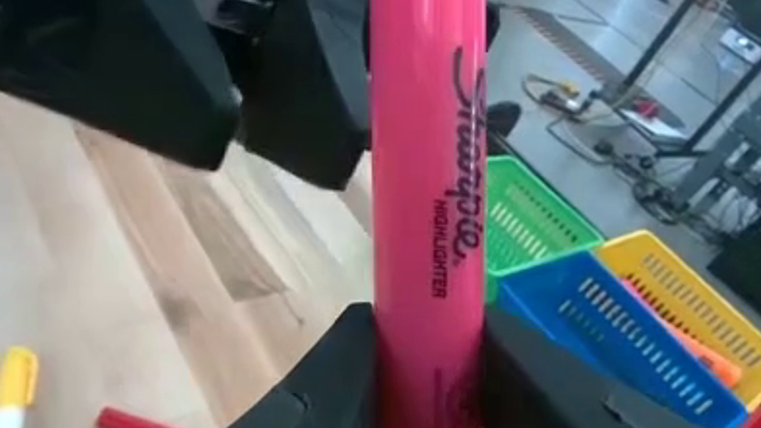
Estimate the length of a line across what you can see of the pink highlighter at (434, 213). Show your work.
True size ~ 1.6 cm
Edges: (372, 213), (485, 213)
Size in the image = 485 - 372 = 113 px
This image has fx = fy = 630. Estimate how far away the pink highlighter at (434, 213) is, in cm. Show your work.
Depth = focal length * true size / size in the image = 630 * 1.6 / 113 = 8.9 cm
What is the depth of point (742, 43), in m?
3.210
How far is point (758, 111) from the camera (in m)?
2.840
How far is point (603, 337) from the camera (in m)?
0.468
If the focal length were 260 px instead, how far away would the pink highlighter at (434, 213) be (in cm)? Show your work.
Depth = focal length * true size / size in the image = 260 * 1.6 / 113 = 3.7 cm
